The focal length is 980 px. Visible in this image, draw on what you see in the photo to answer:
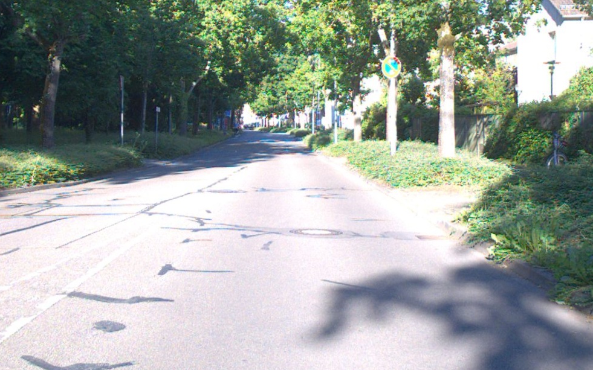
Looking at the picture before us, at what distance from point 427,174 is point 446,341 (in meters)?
15.6

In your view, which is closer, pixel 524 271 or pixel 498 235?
pixel 524 271

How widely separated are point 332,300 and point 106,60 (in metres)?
41.4

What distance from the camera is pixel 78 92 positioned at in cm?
4716

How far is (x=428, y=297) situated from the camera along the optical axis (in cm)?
889

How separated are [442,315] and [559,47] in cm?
4049

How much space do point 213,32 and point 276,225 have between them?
5030 centimetres

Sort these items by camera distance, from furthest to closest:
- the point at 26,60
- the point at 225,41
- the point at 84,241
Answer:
1. the point at 225,41
2. the point at 26,60
3. the point at 84,241

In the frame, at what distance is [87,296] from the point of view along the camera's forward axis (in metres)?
8.61

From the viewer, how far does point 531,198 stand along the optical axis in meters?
13.0

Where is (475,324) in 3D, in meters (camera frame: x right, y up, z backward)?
(1.41, -1.04, -7.78)

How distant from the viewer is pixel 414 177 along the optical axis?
22671mm

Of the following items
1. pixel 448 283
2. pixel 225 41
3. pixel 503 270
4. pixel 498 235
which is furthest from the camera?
pixel 225 41

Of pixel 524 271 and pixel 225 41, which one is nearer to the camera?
pixel 524 271

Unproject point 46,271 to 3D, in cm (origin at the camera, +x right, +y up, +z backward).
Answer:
(-250, -82, -982)

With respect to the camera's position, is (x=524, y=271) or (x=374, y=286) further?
(x=524, y=271)

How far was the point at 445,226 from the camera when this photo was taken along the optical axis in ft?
51.2

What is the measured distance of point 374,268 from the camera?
1080 centimetres

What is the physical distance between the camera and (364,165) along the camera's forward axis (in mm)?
30172

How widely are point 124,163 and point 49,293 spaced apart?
2485cm

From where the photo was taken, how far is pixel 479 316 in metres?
8.03

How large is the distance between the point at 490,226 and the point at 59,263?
5.90 metres

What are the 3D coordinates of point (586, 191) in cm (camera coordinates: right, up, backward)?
(380, -8, -1285)
